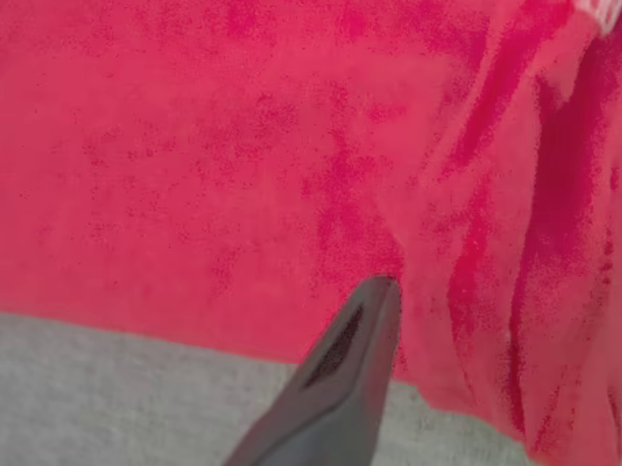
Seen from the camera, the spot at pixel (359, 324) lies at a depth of 10 cm.
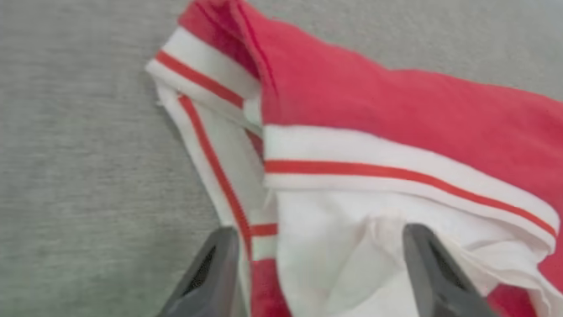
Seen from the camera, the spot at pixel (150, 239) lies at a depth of 13 cm.
